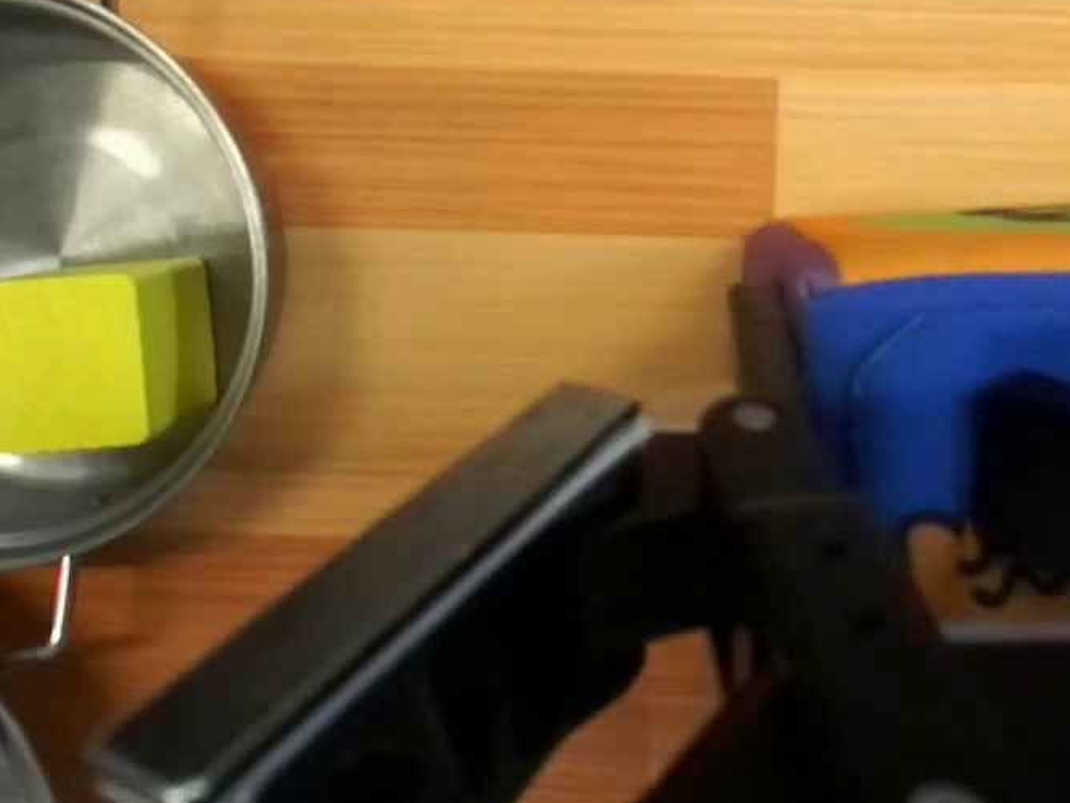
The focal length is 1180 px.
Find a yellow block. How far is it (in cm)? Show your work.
Location: (89, 338)
Opposite edges: (80, 269), (98, 447)
Apparent size = √((98 − 80)² + (447 − 269)²) = 179 px
Physical size ≈ 3.0 cm
Depth = focal length × physical size / apparent size = 1180 × 3.0 / 179 = 19.8 cm
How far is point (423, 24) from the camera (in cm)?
23.0
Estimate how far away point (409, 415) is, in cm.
23.5
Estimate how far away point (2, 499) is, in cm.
21.8
